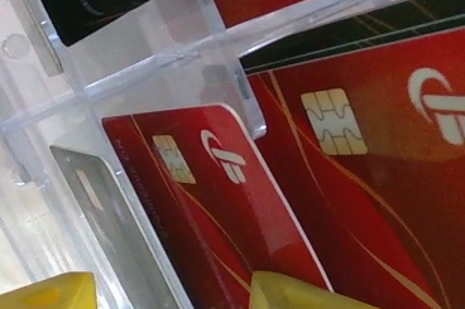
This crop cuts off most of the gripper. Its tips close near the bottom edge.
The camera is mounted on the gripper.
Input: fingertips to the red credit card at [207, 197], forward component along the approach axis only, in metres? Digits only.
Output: 0.010
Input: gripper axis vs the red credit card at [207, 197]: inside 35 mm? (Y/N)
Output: Y.
